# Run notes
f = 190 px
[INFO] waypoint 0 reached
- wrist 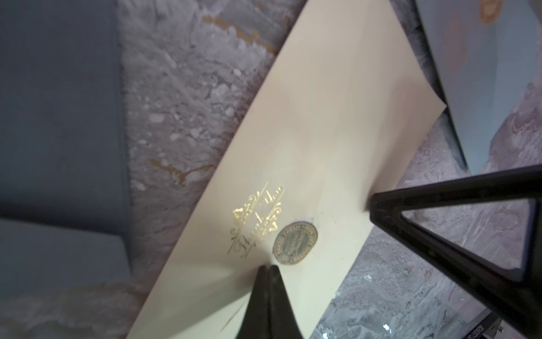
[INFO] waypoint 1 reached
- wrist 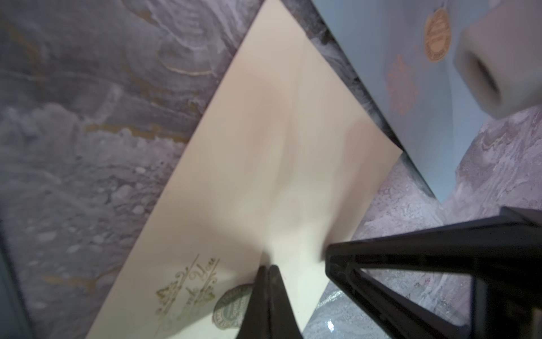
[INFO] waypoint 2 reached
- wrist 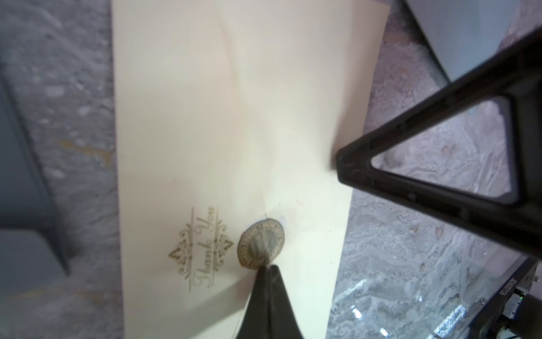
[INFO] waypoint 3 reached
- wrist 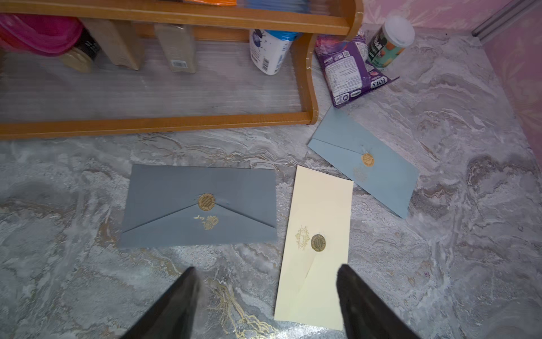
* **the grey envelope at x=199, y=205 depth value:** 11 inches
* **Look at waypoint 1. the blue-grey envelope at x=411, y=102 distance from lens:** 4 inches
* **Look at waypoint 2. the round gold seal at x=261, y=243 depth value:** 4 inches
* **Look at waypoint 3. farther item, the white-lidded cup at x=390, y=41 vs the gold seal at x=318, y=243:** the white-lidded cup
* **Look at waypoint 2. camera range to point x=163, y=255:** 3 inches
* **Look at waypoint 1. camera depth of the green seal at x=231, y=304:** 4 inches
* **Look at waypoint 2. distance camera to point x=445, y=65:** 5 inches
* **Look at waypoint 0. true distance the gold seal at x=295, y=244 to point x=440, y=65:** 5 inches
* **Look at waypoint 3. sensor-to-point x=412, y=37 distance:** 15 inches
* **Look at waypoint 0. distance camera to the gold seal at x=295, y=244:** 4 inches
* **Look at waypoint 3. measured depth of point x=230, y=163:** 12 inches
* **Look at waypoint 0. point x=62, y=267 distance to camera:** 2 inches
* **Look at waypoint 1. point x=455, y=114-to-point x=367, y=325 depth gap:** 1 inch
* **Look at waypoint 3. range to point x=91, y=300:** 9 inches
